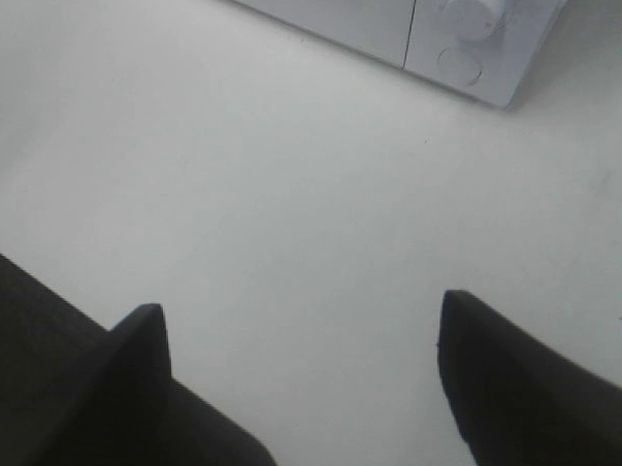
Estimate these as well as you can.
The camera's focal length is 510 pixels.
need to line the fingers up with the large knob, which way, left or right? right
Report fingertip-to-round button at (460, 68) range. Answer in centimeters. Number only. 34.1
Is the large knob still farther away than 51 centimetres along the line the tool tip is pointing? no
Report the large knob's offset above or below the gripper's aim line in the gripper frame. Answer in centimeters. 6.5 up
